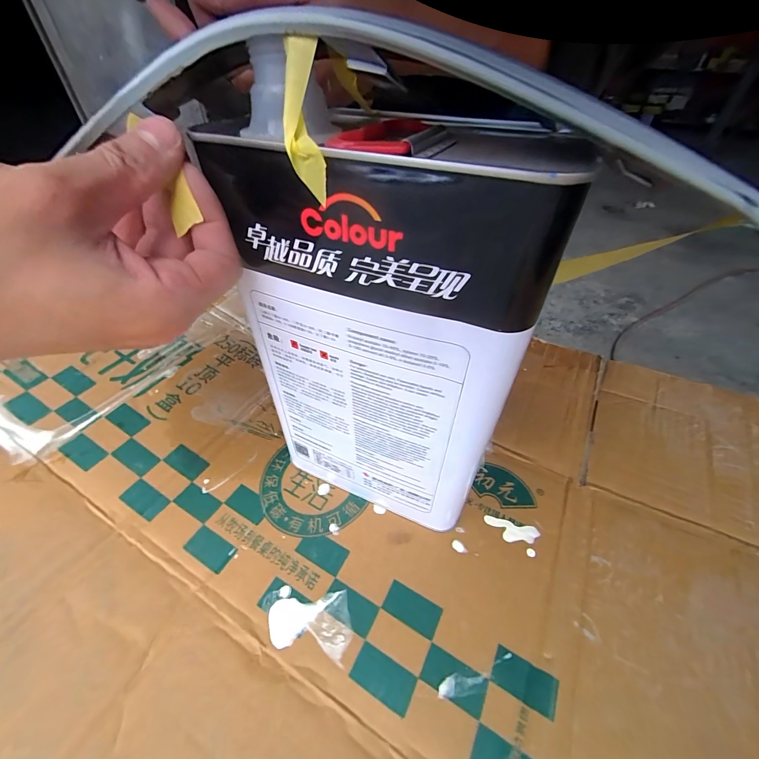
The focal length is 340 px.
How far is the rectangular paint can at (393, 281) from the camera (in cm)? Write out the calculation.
Endpoints: (536, 125), (386, 509)
Real size ≈ 27.8 cm
Size in the image = √((536 − 386)² + (509 − 125)²) = 412 px
Distance from the camera = focal length × real size ÷ size in the image = 340 × 27.8 ÷ 412 = 22.9 cm
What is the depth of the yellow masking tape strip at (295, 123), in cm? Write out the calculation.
Endpoints: (307, 36), (319, 204)
Real size ≈ 6.2 cm
Size in the image = √((319 − 307)² + (204 − 36)²) = 168 px
Distance from the camera = focal length × real size ÷ size in the image = 340 × 6.2 ÷ 168 = 12.5 cm
